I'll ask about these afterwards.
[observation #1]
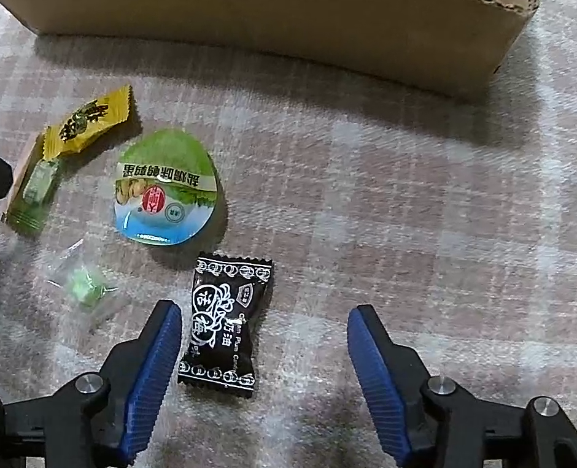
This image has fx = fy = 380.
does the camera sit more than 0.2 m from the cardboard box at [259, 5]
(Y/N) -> N.
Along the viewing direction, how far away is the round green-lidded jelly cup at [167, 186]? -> 0.130 m.
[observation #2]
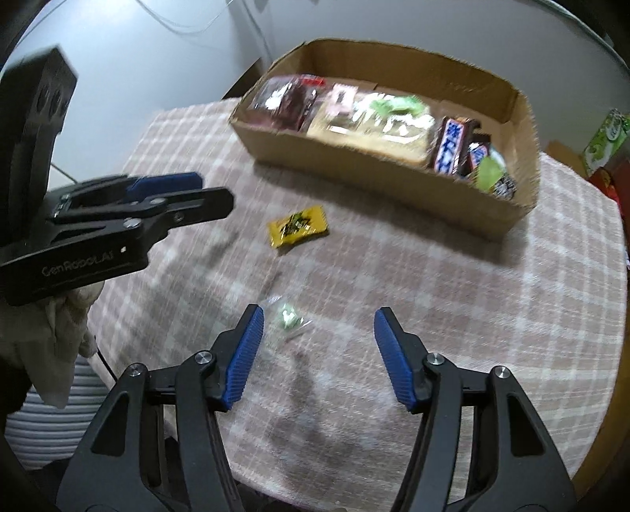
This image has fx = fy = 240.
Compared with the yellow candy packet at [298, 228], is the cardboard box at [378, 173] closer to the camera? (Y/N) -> Y.
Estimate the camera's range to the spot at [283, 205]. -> 0.217 m.
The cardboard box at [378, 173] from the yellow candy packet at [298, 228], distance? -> 0.077 m.
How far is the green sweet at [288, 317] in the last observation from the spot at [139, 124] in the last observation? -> 0.483 m.
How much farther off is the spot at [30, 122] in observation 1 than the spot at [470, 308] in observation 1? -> 0.031 m.
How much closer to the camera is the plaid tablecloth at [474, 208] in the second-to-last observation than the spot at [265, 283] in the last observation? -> 0.059 m.
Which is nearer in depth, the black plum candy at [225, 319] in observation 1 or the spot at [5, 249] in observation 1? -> The black plum candy at [225, 319] in observation 1.
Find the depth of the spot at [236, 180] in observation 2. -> 0.240 m.
